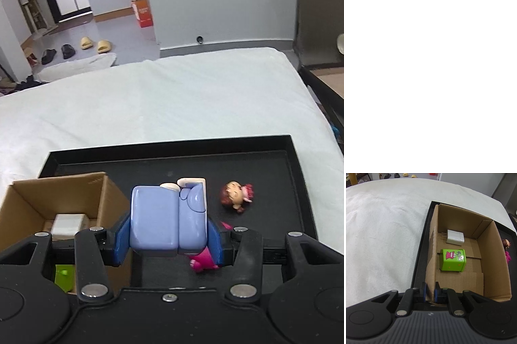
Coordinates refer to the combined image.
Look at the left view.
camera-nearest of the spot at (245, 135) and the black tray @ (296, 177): The black tray @ (296, 177).
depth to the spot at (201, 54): 54.9 cm.
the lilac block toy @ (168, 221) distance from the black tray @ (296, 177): 24.2 cm.
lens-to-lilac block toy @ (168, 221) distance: 12.0 cm.
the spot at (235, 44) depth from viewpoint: 130.3 cm.
